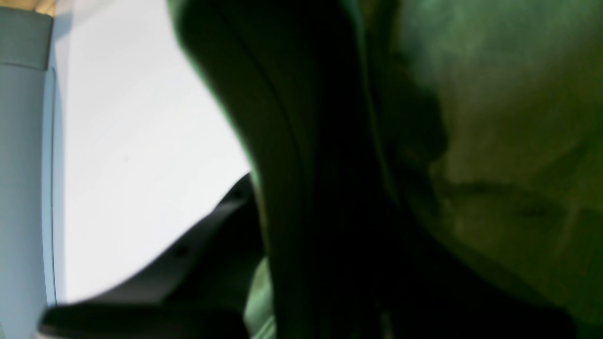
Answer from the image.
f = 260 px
[INFO] closest to lens, the point at (59, 153) or the point at (148, 93): point at (148, 93)
[INFO] depth order the point at (172, 124) vs the point at (62, 176) - farther: point at (62, 176)
[INFO] lens-to-point at (135, 70) distance (centimetres): 20.6
[INFO] closest between the point at (69, 65) and the point at (112, 86): point at (112, 86)
[INFO] direct distance the point at (62, 176)–the point at (148, 93) (centimetres): 22.1
[INFO] d(the point at (112, 86), the point at (69, 65)) (centimetres): 11.5
